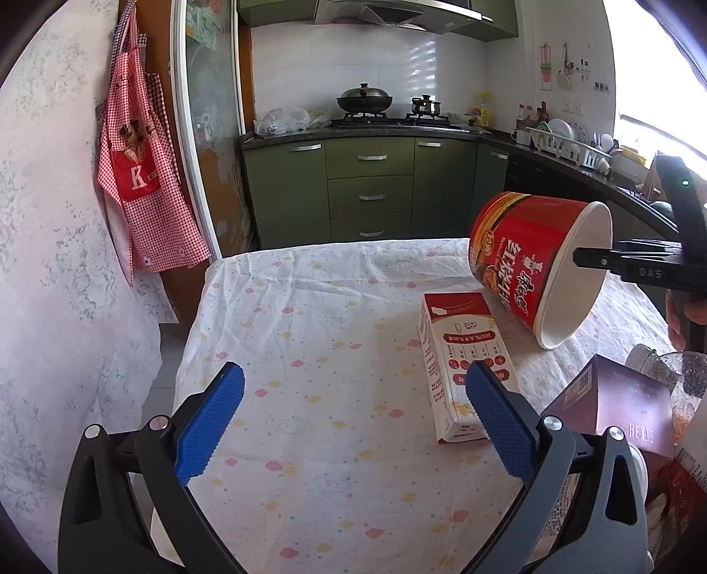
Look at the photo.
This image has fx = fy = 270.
Say whether the spot at (427,216) sits closer to the lens than the spot at (431,351) does. (Y/N)
Answer:
N
the depth at the spot at (387,332)? No need to be exact.
Answer:
9 inches
How much distance separates the camera from the spot at (513,158)? No need to be exact.
Answer:
41 inches
The spot at (131,404) and the spot at (571,350): which of them is farther from the lens?
Answer:
the spot at (131,404)
The spot at (405,379) is how far from the camera? No need to be exact.
Answer:
8 inches
